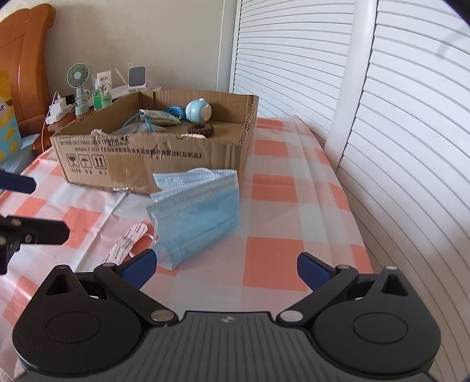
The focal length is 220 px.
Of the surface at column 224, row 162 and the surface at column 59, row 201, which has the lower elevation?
The surface at column 59, row 201
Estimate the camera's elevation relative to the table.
Roughly 16.2 cm
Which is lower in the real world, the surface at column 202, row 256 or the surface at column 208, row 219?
The surface at column 202, row 256
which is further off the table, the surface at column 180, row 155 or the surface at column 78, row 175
The surface at column 180, row 155
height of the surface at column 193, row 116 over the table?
Roughly 3.1 cm
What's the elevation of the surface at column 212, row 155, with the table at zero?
Roughly 6.4 cm
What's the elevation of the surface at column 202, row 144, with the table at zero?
Roughly 7.4 cm
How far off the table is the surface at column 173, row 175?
Roughly 4.4 cm
